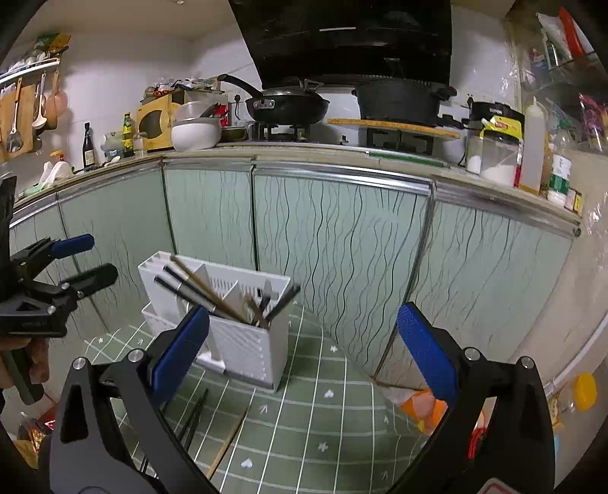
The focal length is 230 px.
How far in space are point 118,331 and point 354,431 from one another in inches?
20.03

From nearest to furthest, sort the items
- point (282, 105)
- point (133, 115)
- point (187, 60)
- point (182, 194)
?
point (282, 105) < point (182, 194) < point (133, 115) < point (187, 60)

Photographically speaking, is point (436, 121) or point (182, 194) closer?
point (436, 121)

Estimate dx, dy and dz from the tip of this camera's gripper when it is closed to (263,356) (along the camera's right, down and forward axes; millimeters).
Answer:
(-50, 109, 144)

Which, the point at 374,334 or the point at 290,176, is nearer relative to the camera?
the point at 290,176

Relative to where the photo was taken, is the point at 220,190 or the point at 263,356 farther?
the point at 220,190

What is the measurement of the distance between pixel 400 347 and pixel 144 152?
4.563 feet

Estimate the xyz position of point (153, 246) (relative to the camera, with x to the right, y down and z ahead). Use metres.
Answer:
(-0.603, 0.013, 0.815)

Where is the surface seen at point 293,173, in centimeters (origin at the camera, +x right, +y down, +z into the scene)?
(-2.0, -16.9, 55.0)

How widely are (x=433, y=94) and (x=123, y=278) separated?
4.050 ft

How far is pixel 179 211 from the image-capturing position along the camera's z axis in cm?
80.4

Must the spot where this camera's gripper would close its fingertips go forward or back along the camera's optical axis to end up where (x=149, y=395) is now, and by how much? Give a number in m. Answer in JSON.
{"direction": "back", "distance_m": 0.079}

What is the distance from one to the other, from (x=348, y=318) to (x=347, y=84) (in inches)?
38.06

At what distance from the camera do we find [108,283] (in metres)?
0.14

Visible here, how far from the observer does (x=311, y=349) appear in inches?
16.26

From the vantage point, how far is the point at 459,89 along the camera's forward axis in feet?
2.18

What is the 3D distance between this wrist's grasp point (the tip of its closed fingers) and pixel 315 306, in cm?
57.8

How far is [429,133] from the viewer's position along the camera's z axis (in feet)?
1.77

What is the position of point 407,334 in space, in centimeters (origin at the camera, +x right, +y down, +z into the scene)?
(5.1, 4.4, 9.8)

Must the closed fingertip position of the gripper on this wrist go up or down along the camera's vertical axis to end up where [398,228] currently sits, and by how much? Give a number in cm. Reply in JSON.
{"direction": "up", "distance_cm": 6.8}

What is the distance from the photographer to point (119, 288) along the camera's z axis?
68.2 centimetres

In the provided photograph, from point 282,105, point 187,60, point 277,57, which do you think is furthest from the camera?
point 187,60

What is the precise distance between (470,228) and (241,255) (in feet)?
2.12

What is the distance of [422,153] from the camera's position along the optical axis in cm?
66.4

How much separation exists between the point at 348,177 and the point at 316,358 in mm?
379

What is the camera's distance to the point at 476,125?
0.55m

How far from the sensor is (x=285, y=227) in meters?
0.62
